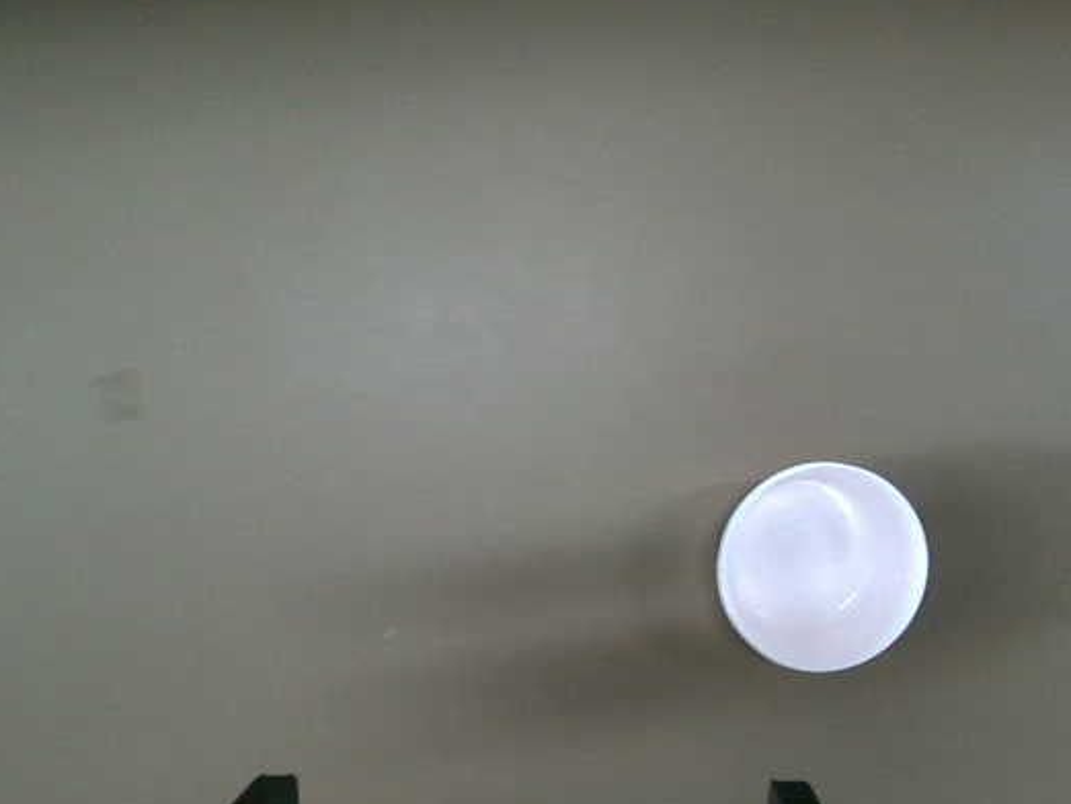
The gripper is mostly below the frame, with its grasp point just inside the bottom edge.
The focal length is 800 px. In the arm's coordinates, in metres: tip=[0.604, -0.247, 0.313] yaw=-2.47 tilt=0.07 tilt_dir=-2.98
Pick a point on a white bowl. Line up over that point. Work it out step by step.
White bowl: at (823, 546)
Going straight down, the gripper lands at: (539, 533)
Error right in the image ≈ 0.174 m
Error up in the image ≈ -0.012 m
Image right, in the arm's axes = (cos(yaw), sin(yaw)) = (cos(-2.47), sin(-2.47)) = (-0.783, -0.622)
Image up, in the arm's axes = (-sin(yaw), cos(yaw)) = (0.622, -0.783)
Move = error right × image right + error up × image up = 0.174 × (-0.783, -0.622) + (-0.012) × (0.622, -0.783) = (-0.144, -0.099) m
New position = tip + move = (0.604, -0.247) + (-0.144, -0.099) = (0.460, -0.346) m
Distance to move = √((-0.144)² + (-0.099)²) = 0.175 m
Lined up already (within 0.02 m)? 0.175 ≥ 0.02, so no
